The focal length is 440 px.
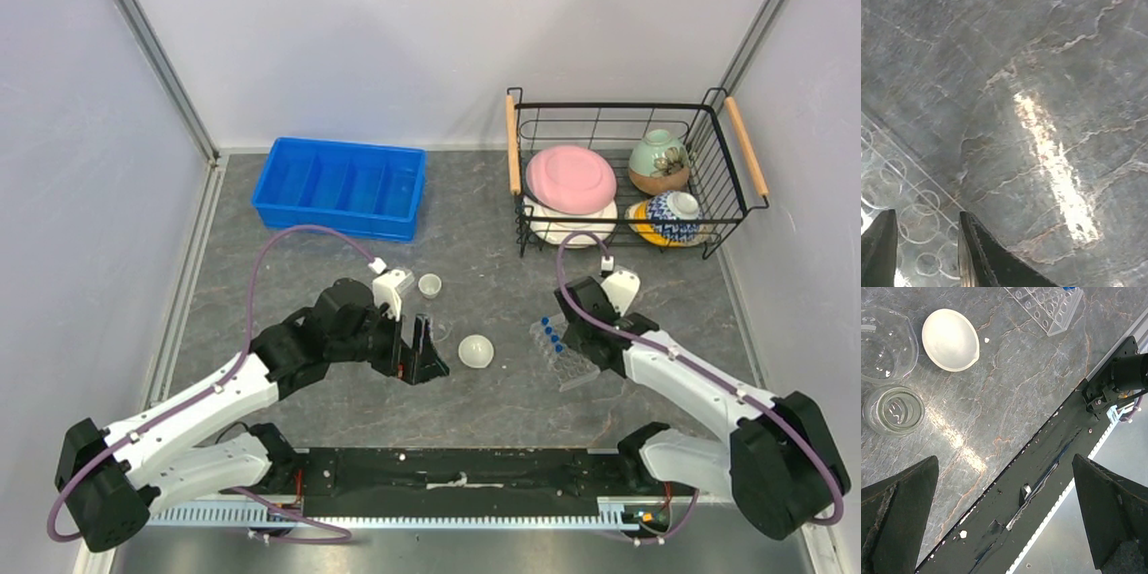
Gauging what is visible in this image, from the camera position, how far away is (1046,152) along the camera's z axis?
18.3 cm

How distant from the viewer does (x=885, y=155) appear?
179 millimetres

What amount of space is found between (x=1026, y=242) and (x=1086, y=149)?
0.153 ft

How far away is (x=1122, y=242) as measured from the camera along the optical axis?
0.19 m

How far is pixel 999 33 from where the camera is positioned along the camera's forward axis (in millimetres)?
175

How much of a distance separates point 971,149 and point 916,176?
2.6cm

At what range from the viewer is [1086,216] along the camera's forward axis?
0.19m

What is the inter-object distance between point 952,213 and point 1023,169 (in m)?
0.04

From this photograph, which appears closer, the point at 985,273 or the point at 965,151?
the point at 985,273

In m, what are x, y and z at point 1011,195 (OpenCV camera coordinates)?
(0.003, 0.022, 0.185)

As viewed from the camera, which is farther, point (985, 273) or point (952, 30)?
point (952, 30)

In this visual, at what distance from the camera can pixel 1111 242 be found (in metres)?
0.19

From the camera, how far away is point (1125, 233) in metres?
0.19

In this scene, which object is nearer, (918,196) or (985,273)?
(985,273)

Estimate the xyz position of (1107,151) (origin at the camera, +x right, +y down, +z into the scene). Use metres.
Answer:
(0.041, 0.004, 0.185)

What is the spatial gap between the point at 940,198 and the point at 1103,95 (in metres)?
0.08

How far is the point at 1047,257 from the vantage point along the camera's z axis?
190mm

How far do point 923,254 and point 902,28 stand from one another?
0.10m

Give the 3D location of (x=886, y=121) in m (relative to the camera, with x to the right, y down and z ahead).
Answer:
(-0.049, -0.009, 0.177)

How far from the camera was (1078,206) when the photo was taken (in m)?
0.19

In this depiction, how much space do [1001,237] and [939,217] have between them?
2.8 centimetres
